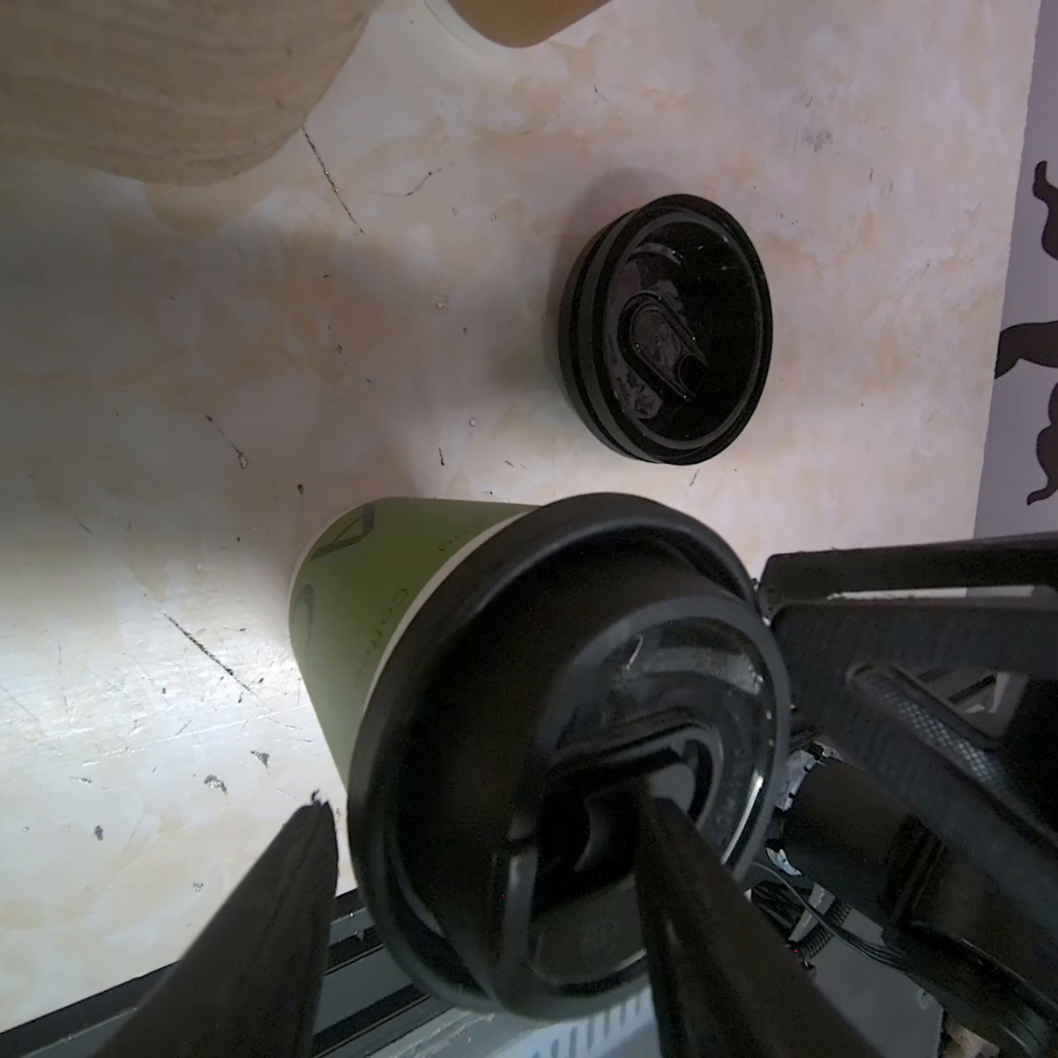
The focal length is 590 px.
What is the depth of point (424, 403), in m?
0.205
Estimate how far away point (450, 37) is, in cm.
19.3
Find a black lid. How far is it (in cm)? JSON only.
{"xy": [583, 685], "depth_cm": 8.5}
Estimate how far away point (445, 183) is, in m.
0.199
